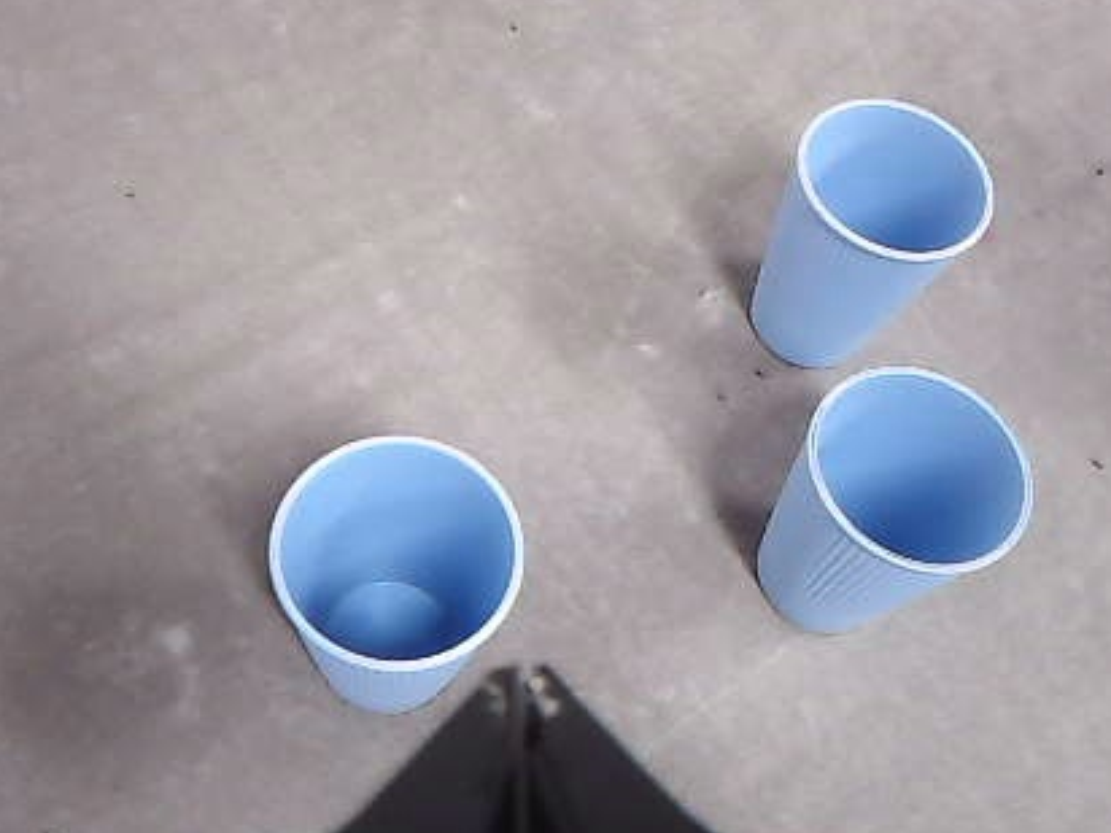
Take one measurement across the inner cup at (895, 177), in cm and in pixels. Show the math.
True size ≈ 8.2 cm
Endpoints: (798, 153), (992, 201)
Size in pixels = √((992 − 798)² + (201 − 153)²) = 200 px
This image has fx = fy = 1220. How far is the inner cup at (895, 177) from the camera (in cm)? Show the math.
Depth = focal length × true size / size in pixels = 1220 × 8.2 / 200 = 50.0 cm
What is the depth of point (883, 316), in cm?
54.6
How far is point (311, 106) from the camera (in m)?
0.62
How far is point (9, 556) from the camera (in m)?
0.50
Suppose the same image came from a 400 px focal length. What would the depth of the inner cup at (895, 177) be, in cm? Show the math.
Depth = focal length × true size / size in pixels = 400 × 8.2 / 200 = 16.4 cm
